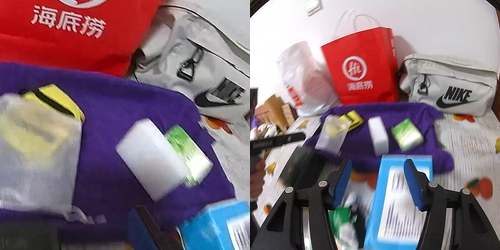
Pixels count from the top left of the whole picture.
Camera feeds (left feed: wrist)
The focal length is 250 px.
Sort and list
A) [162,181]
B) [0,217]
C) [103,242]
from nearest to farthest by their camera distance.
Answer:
[0,217], [103,242], [162,181]

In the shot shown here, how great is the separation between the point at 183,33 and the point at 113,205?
289 mm

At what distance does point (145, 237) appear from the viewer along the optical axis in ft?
0.305

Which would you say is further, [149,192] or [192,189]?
[192,189]

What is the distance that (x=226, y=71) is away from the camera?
1.394 ft

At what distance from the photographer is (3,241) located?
126 millimetres

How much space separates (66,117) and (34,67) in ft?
0.287

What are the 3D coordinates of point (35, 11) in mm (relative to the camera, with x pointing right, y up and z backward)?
(-105, 146, -278)

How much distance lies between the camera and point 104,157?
0.951 feet

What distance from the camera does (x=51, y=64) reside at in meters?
0.341

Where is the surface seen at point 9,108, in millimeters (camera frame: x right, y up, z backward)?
(-104, 16, -211)

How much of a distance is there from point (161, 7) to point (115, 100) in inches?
7.03

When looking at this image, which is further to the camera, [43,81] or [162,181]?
[43,81]

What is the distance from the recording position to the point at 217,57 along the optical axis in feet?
1.333

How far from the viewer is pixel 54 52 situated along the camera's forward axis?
328 mm

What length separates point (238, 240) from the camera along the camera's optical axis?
23.2 cm

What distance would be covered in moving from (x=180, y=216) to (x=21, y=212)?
16.0 cm

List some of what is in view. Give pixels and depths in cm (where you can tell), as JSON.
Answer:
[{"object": "grey pouch bag", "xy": [208, 66], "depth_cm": 41.1}, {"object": "purple cloth", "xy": [127, 111], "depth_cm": 37.1}, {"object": "green tissue pack", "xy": [190, 157], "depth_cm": 32.4}, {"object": "white block", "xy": [148, 162], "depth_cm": 27.6}, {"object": "clear pouch", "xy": [36, 162]}]
